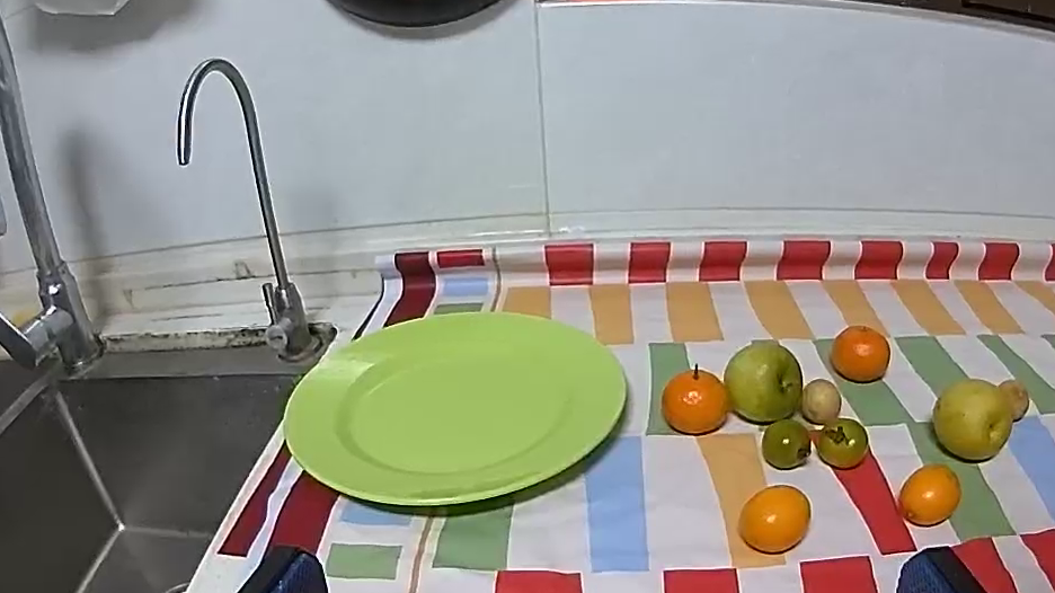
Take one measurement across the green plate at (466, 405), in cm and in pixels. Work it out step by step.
Real span ≈ 21.5 cm
Edge pixels: (287, 436), (625, 380)
Apparent span = √((625 − 287)² + (436 − 380)²) = 343 px
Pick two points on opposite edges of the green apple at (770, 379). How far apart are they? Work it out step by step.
Real span ≈ 4.6 cm
Edge pixels: (728, 392), (800, 371)
Apparent span = √((800 − 728)² + (392 − 371)²) = 75 px
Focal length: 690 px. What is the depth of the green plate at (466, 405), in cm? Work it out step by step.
Distance from the camera = focal length × real span ÷ apparent span = 690 × 21.5 ÷ 343 = 43.3 cm
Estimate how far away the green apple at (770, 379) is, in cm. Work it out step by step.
Distance from the camera = focal length × real span ÷ apparent span = 690 × 4.6 ÷ 75 = 42.3 cm
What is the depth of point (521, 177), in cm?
58.8
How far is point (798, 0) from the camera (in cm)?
53.5
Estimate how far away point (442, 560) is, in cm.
32.8
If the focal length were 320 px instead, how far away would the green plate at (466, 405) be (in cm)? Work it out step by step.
Distance from the camera = focal length × real span ÷ apparent span = 320 × 21.5 ÷ 343 = 20.1 cm
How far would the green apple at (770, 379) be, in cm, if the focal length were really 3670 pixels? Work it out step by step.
Distance from the camera = focal length × real span ÷ apparent span = 3670 × 4.6 ÷ 75 = 225.1 cm
